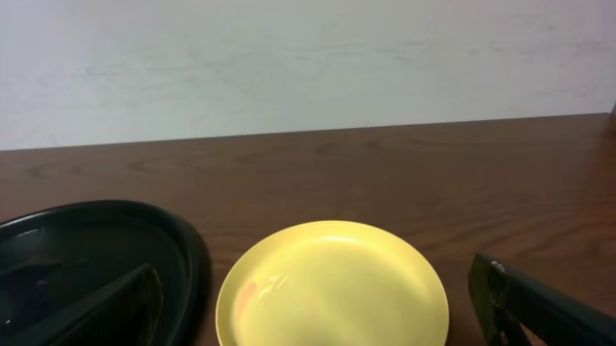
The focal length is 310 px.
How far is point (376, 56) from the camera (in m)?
0.544
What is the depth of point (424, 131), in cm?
58.2
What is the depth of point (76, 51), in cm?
54.5
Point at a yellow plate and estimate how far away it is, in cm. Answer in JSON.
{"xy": [332, 284], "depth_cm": 29.3}
